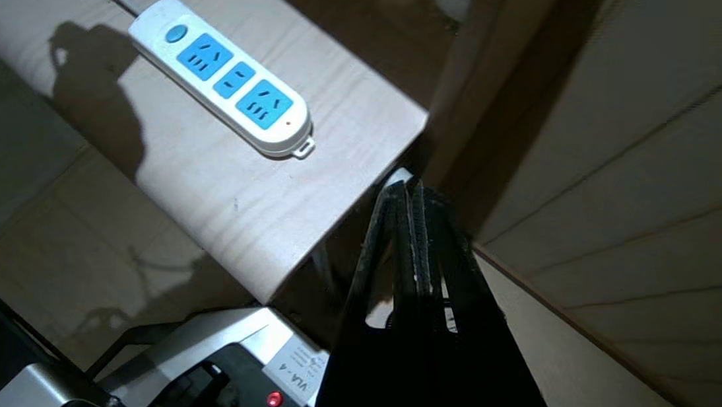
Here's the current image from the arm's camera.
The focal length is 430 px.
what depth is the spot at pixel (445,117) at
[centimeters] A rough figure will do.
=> ~43 centimeters
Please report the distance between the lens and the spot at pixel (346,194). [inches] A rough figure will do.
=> ~15 inches
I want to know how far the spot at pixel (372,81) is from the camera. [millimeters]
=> ~421 millimeters
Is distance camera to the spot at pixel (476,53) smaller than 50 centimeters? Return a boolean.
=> True
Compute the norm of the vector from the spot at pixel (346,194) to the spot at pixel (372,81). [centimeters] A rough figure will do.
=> ~12 centimeters
